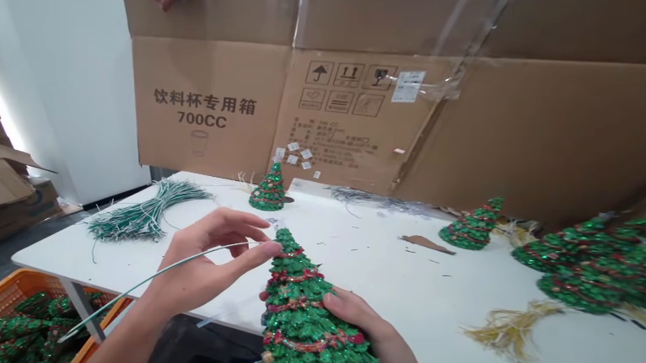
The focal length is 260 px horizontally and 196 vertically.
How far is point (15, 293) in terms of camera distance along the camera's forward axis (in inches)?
24.35

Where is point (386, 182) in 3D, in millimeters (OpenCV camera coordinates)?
(164, 8, 812)

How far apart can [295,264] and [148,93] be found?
85.8cm

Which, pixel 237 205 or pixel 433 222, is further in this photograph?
pixel 433 222

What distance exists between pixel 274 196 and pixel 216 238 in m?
0.427

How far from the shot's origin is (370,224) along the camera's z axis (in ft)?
2.470

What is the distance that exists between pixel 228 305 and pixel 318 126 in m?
0.642

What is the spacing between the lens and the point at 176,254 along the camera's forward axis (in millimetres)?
203

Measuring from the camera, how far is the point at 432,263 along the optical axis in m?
0.632

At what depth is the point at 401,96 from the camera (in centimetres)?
73.9

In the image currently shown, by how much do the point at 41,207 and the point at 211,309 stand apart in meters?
1.727

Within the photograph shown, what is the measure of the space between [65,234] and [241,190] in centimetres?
48.1

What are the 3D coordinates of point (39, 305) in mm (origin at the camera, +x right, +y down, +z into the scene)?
(-954, 555, 625)

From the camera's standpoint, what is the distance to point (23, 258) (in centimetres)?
31.5

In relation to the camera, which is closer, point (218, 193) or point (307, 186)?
point (218, 193)

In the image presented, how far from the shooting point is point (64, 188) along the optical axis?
4.637 ft

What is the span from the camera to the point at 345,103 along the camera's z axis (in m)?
0.766

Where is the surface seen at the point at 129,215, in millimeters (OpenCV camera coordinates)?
(-403, 91, 468)

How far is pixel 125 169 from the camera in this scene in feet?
5.249

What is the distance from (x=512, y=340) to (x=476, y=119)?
0.593 m
